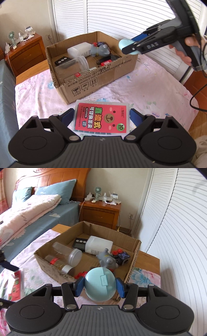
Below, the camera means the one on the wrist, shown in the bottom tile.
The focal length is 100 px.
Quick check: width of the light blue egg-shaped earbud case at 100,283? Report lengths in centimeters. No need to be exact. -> For the light blue egg-shaped earbud case at 100,283, the width is 5 cm.
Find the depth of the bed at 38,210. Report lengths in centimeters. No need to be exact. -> Along the camera's viewing axis, the bed at 38,210 is 71 cm out.
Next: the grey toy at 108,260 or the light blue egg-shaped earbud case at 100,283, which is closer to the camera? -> Of the grey toy at 108,260 and the light blue egg-shaped earbud case at 100,283, the shallower in depth is the light blue egg-shaped earbud case.
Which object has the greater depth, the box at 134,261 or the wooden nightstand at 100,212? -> Of the pair the box at 134,261 and the wooden nightstand at 100,212, the one farther out is the wooden nightstand.
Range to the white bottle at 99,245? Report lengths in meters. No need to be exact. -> From the lens, the white bottle at 99,245 is about 0.31 m away.
